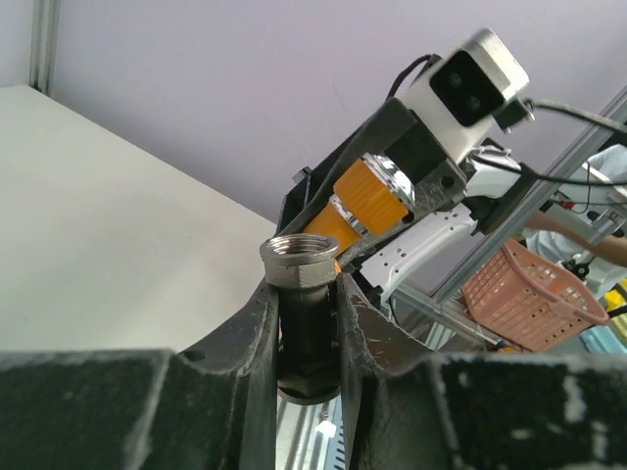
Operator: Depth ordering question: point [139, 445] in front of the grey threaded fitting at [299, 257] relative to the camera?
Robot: Yep
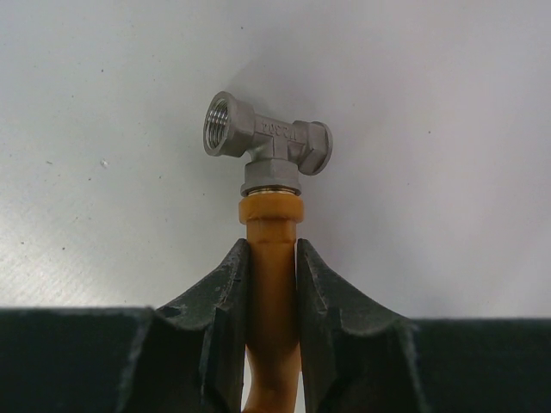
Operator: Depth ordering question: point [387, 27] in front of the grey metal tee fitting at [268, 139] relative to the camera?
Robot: Nope
